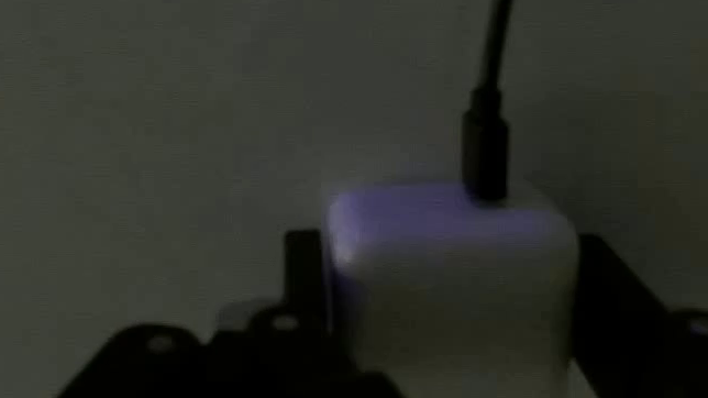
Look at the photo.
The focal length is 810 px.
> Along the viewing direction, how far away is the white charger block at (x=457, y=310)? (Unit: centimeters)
about 14.7 cm
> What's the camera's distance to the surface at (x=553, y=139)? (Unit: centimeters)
about 17.1 cm
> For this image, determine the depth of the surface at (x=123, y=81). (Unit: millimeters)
about 159 mm
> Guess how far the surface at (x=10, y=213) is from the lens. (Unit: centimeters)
about 16.6 cm
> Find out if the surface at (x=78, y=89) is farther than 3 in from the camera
yes
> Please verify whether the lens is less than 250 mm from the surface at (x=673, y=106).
yes
